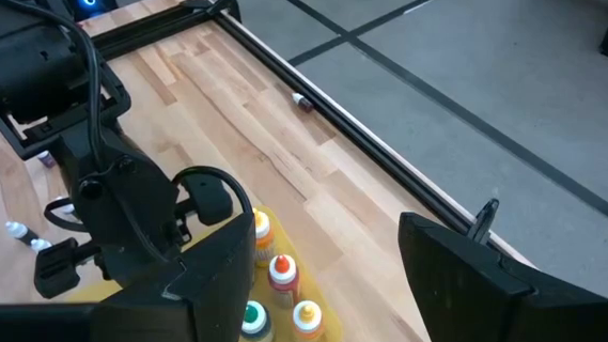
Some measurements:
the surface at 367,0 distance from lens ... 249 centimeters
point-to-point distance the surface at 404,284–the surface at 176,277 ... 43 centimeters
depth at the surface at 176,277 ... 7 centimeters
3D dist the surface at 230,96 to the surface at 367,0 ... 222 centimeters
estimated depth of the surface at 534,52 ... 213 centimeters
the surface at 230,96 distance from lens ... 65 centimeters
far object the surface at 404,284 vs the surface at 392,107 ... the surface at 392,107
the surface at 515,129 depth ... 176 centimeters
